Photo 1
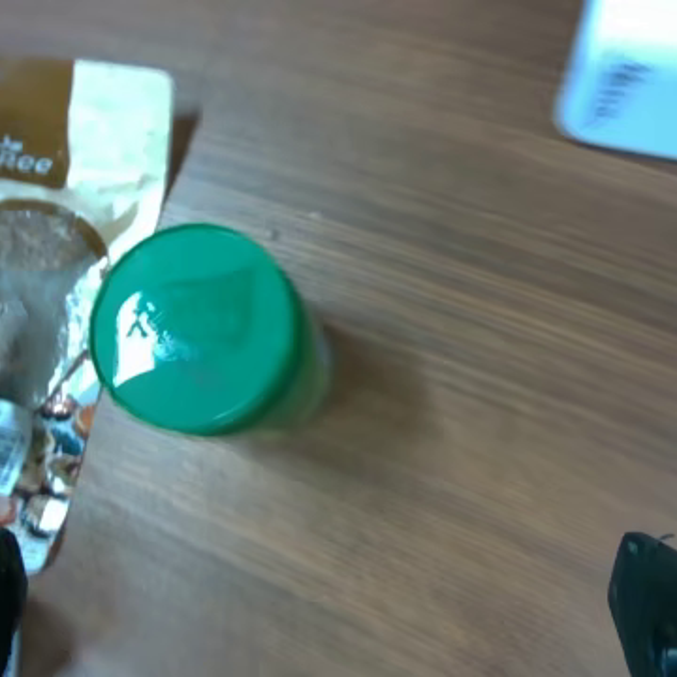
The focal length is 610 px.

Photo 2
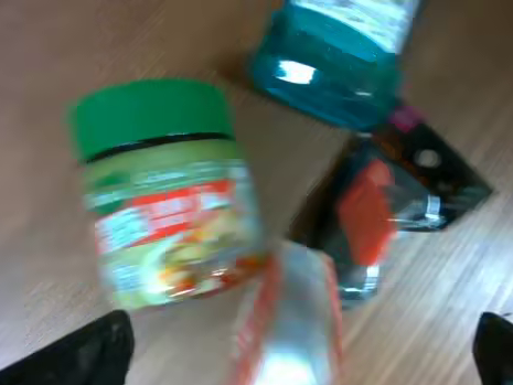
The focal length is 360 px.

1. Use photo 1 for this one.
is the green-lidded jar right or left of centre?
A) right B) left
B
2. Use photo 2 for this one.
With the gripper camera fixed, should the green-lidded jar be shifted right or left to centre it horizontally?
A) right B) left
A
